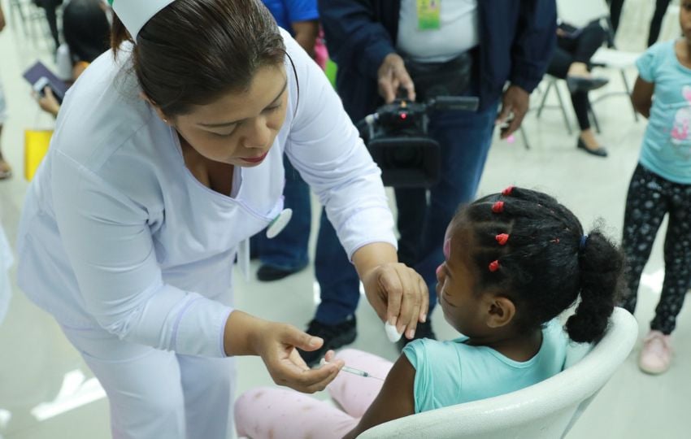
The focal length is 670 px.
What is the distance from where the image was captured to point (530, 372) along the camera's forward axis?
1.02 meters

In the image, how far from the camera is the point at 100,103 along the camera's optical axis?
95 centimetres

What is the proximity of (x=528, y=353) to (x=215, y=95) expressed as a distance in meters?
0.61

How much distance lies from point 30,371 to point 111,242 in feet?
4.34

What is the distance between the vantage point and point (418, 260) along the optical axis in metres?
2.27

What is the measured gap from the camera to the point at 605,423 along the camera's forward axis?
1895 mm

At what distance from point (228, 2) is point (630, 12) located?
18.3 feet

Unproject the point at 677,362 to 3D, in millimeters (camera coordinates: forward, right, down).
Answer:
(2123, 1050, 454)

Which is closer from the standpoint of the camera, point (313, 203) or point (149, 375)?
point (149, 375)

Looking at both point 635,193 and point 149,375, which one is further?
point 635,193

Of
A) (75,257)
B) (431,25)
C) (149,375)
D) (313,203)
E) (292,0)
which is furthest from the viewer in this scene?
(313,203)

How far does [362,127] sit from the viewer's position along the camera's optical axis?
1770mm

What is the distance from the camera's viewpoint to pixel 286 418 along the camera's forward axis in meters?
1.30

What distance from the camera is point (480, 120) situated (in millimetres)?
1975

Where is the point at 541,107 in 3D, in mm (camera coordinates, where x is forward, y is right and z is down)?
(4078, 1193, -679)

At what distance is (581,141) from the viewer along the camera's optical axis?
3701 mm

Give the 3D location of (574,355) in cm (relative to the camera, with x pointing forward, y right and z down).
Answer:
(103, 35, 21)

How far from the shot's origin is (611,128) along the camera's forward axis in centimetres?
396

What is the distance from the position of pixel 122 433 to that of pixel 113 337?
0.76ft

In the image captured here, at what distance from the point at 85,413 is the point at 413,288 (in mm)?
1278

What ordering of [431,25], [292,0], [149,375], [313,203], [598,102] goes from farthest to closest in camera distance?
[598,102] > [313,203] > [292,0] > [431,25] > [149,375]

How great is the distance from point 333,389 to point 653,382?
114 cm

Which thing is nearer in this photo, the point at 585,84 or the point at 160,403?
the point at 160,403
